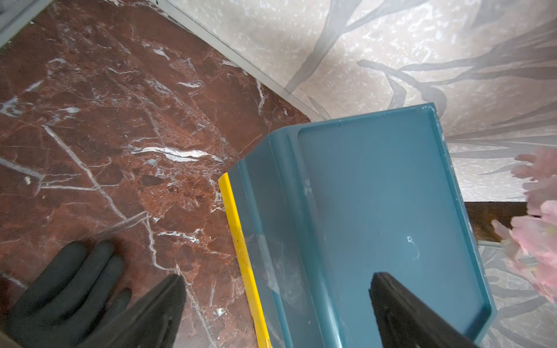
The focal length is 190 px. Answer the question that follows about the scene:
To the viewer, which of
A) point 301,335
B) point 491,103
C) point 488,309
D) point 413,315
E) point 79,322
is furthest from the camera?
point 491,103

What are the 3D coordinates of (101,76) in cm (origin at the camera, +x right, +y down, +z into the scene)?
(-24.5, -12.5, 27.1)

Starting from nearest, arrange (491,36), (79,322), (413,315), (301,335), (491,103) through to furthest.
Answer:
1. (413,315)
2. (301,335)
3. (79,322)
4. (491,36)
5. (491,103)

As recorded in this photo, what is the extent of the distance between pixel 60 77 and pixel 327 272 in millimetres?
380

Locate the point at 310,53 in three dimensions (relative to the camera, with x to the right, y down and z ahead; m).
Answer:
(0.057, -0.192, 0.335)

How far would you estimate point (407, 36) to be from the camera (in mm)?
265

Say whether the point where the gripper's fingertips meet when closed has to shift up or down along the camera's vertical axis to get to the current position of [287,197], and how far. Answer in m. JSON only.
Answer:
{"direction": "up", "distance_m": 0.037}

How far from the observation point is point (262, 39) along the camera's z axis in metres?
0.34

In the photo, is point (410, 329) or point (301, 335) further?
point (301, 335)

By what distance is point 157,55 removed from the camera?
30.7 cm

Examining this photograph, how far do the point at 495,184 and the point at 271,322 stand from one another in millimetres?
584

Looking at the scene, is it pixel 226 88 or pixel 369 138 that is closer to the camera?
pixel 369 138

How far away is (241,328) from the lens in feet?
0.98

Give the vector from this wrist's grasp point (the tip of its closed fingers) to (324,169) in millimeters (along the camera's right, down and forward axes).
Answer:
(31, -52, 31)

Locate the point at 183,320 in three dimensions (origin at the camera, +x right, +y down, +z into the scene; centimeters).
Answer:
(-12.8, 19.0, 26.9)

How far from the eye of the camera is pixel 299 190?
115mm

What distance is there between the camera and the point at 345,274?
120 millimetres

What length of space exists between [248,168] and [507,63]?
35.9 centimetres

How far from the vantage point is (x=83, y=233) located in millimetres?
239

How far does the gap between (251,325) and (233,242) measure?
0.399 ft

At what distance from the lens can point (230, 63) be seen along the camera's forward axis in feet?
1.18

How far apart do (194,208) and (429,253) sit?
0.28 m

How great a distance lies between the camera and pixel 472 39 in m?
0.24

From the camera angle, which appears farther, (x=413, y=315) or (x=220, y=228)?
(x=220, y=228)

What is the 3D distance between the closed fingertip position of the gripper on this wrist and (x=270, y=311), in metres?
0.13

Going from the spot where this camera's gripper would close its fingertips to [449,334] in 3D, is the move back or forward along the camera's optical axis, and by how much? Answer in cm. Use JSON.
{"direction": "back", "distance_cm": 3.8}

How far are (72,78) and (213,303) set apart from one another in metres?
0.35
